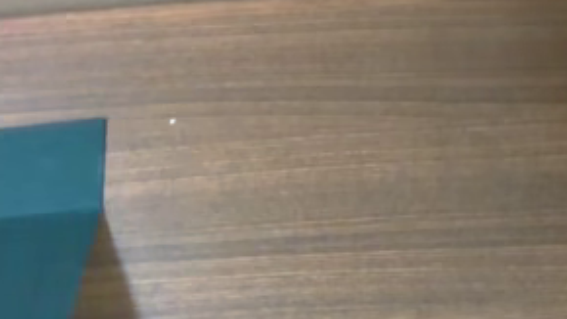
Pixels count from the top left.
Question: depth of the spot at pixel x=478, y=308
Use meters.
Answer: It's roughly 0.43 m from the lens.

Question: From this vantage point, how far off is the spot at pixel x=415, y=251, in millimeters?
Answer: Looks like 457 mm.

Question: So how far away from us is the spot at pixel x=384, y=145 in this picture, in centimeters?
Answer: About 50 cm.

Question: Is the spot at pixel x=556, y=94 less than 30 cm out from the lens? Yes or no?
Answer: no

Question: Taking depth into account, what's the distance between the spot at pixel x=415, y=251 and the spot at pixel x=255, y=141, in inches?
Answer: approx 6 in

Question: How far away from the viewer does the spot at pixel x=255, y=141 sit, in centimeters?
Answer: 51 cm from the camera.

